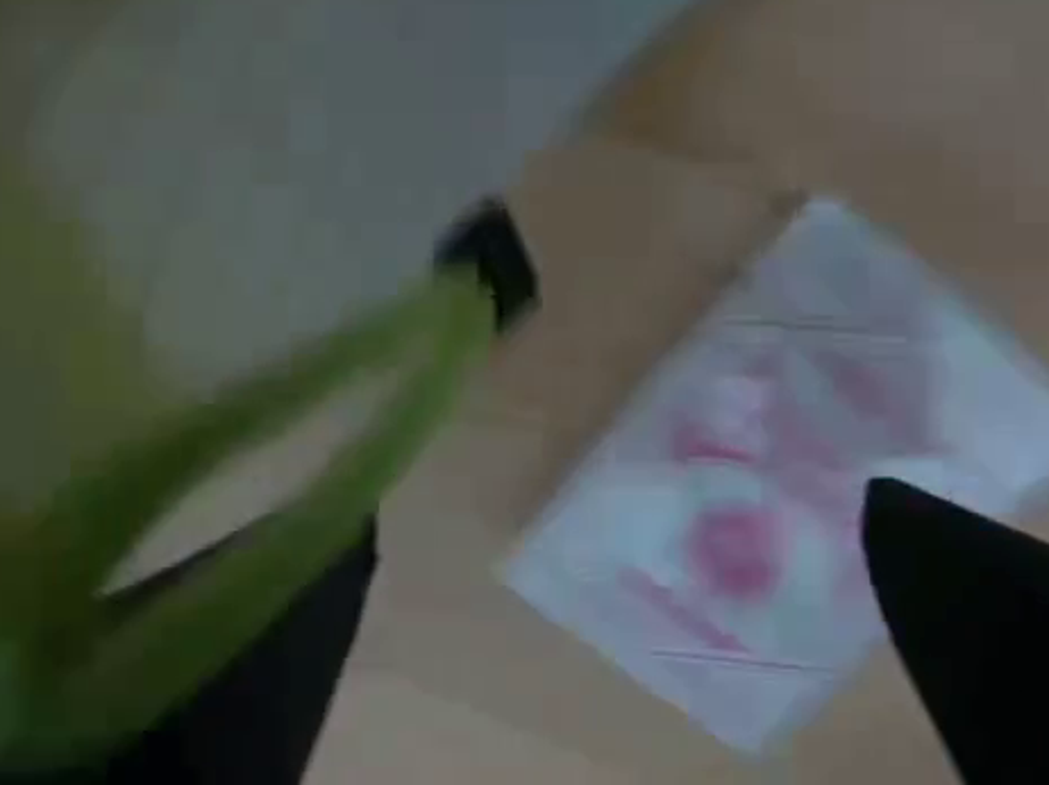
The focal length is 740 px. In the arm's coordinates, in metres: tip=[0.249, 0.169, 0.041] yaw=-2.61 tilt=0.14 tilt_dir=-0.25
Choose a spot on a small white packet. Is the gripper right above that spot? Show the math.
Small white packet: pixel (804, 502)
Going straight down, the gripper lands at: (621, 412)
Offset right in the image ≈ 0.039 m
Offset up in the image ≈ -0.018 m
Image right, in the arm's axes = (cos(yaw), sin(yaw)) = (cos(-2.61), sin(-2.61)) = (-0.862, -0.507)
Image up, in the arm's axes = (-sin(yaw), cos(yaw)) = (0.507, -0.862)
Move = offset right * image right + offset up * image up = 0.039 * (-0.862, -0.507) + (-0.018) * (0.507, -0.862) = (-0.043, -0.004) m
Goal = tip + move = (0.249, 0.169) + (-0.043, -0.004) = (0.206, 0.165) m
Distance to move = sqrt((-0.043)^2 + (-0.004)^2) = 0.043 m
Lined up (within 0.02 m)? 0.043 >= 0.02, so no
